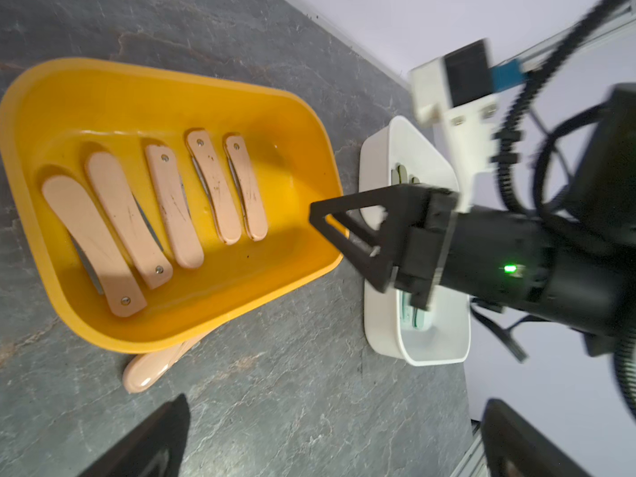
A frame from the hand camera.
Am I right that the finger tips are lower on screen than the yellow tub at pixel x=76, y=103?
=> yes
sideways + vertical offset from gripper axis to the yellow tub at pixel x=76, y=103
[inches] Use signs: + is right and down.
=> (-6.3, -3.1)
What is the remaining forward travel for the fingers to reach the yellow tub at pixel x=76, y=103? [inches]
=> 5.9
